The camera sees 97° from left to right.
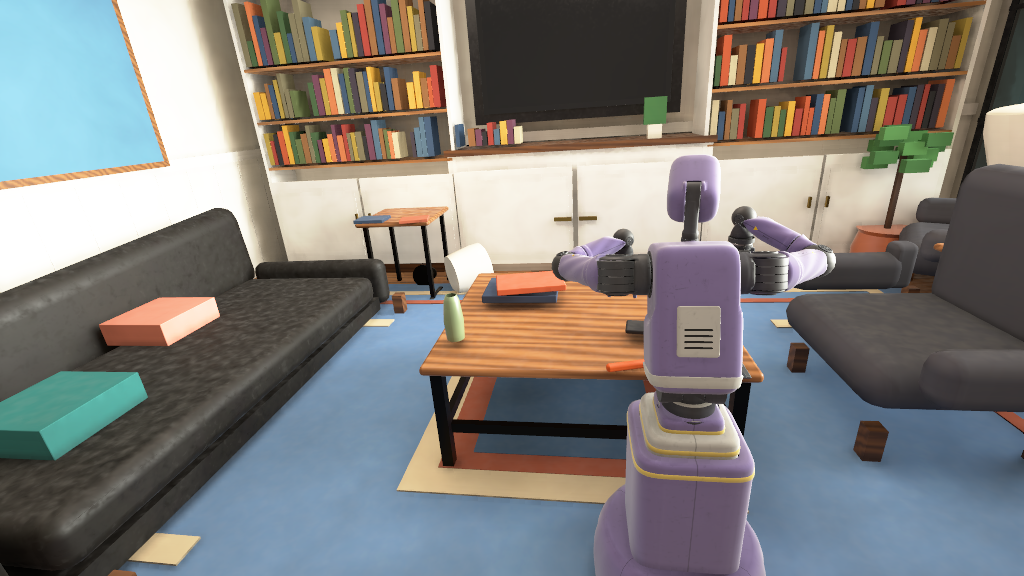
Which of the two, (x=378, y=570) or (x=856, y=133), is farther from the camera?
(x=856, y=133)

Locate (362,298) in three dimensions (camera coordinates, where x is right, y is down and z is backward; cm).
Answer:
(-98.0, 6.9, -298.1)

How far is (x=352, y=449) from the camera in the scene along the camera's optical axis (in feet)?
6.19

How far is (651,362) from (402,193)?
10.445 feet

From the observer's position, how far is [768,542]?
53.97 inches

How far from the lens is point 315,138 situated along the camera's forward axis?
3.80m

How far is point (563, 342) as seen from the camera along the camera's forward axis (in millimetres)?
1676

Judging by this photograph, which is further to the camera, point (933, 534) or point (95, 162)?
point (95, 162)

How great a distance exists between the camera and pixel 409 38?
3.42m

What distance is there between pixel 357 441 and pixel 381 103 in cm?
273.7

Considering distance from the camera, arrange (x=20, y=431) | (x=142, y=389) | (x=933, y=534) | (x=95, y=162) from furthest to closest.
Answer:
(x=95, y=162)
(x=142, y=389)
(x=20, y=431)
(x=933, y=534)

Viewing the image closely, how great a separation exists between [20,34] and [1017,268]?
465.1cm

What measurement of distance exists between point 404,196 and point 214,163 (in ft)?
5.24

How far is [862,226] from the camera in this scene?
3.35 metres

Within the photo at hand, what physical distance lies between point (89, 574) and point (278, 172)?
3.42 m

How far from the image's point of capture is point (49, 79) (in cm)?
255.6

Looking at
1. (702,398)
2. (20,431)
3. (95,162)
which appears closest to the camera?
(702,398)

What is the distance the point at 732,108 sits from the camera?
11.165ft

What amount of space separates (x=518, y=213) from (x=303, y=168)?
74.37 inches

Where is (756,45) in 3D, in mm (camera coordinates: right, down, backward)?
(1682, -1669, -3129)

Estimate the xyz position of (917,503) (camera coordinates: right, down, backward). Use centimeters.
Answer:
(130.6, 69.4, -146.4)

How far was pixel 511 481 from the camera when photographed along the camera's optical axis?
1656mm
